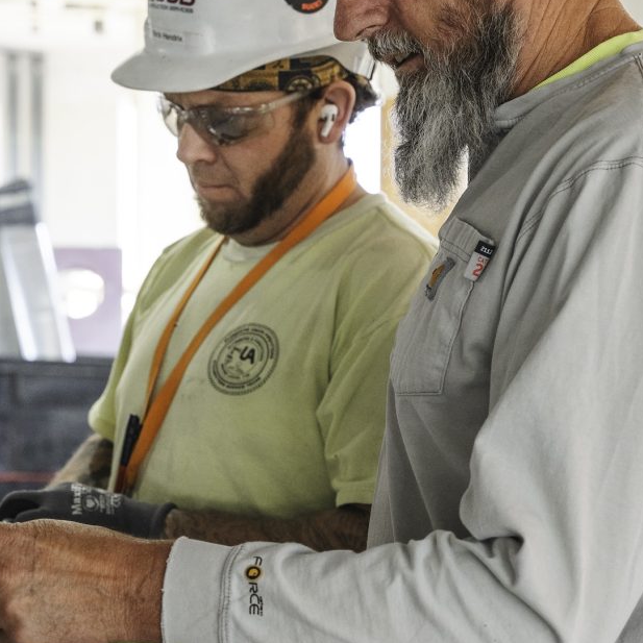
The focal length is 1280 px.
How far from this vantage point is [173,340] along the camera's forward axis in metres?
2.42

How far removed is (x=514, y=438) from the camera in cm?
116

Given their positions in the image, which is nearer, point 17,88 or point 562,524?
point 562,524

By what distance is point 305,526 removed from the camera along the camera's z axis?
6.63 ft

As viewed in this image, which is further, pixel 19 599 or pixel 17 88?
pixel 17 88

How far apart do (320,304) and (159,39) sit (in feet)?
2.19

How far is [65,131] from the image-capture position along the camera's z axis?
19.7 m

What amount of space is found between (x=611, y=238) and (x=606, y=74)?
0.29 meters

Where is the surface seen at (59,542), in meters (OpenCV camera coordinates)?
(-0.28, 0.23, 1.35)

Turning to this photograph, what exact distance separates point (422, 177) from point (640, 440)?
23.9 inches

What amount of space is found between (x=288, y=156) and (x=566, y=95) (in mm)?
993

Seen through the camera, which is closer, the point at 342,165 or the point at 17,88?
the point at 342,165

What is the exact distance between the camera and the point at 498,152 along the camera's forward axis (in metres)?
1.49

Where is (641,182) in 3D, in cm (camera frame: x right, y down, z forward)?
(30, -13, 120)

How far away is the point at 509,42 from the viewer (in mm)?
1463

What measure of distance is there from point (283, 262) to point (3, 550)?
1.06 metres

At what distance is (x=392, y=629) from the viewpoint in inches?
46.7

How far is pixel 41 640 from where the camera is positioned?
132cm

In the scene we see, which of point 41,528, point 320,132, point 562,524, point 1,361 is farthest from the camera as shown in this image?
point 1,361

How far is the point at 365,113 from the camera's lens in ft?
8.29

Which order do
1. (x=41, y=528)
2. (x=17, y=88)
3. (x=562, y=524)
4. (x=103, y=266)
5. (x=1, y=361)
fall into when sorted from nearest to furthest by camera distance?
(x=562, y=524)
(x=41, y=528)
(x=1, y=361)
(x=103, y=266)
(x=17, y=88)

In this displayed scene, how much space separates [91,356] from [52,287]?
99 cm

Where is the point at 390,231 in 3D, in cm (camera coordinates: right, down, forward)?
(12, -16, 225)
